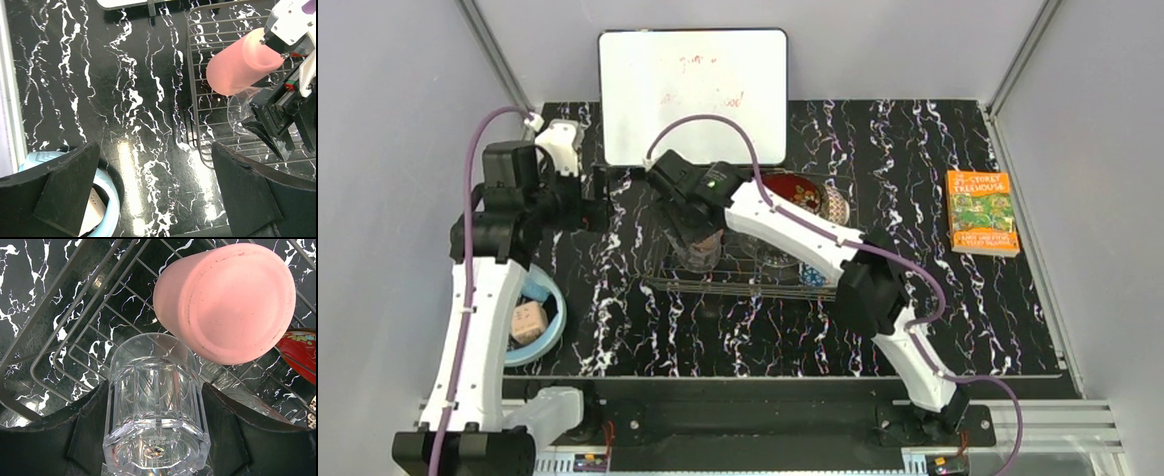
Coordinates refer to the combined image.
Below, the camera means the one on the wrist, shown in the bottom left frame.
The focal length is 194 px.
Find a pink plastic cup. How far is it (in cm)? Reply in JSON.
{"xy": [227, 298], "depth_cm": 9.4}
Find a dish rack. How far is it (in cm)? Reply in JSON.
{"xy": [74, 337], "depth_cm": 24.9}
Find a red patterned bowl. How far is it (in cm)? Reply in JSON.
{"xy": [301, 350], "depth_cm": 21.5}
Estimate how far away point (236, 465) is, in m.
0.08
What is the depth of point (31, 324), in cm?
24.2
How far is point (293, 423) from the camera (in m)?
0.31
